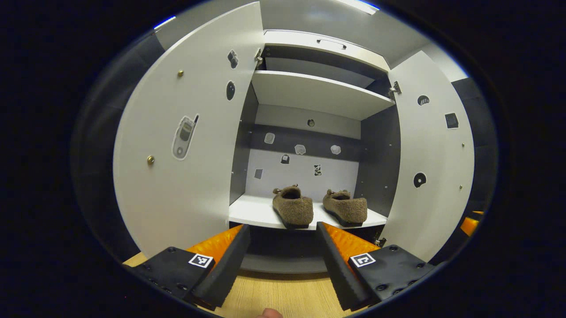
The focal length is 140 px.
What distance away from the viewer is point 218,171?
0.263 metres

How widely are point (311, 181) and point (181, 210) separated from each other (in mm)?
553

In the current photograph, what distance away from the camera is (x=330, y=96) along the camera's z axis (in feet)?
1.522

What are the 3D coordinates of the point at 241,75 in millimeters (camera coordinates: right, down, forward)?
(-98, -231, 272)

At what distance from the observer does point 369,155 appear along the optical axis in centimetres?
54.9

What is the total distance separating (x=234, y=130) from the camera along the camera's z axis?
1.050 ft

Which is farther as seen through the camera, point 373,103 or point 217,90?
point 373,103

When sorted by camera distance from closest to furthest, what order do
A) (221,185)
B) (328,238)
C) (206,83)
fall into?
(328,238) < (206,83) < (221,185)

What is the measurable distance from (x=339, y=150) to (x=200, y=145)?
1.894ft

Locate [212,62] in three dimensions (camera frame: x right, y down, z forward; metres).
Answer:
(-0.104, -0.167, 0.143)

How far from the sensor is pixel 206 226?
0.206m

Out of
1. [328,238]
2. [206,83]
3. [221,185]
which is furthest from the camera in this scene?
[221,185]

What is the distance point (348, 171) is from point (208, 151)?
603 mm

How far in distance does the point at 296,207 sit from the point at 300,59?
0.637m

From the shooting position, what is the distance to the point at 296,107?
0.608 meters

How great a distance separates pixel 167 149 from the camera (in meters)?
0.113

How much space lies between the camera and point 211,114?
196 mm

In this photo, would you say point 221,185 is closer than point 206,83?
No

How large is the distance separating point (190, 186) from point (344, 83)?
0.514 m

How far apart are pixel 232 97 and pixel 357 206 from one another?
412 mm

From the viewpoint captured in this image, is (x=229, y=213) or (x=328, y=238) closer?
(x=328, y=238)

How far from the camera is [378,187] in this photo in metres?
0.456

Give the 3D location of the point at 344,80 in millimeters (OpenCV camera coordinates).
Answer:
(310, -453, 550)
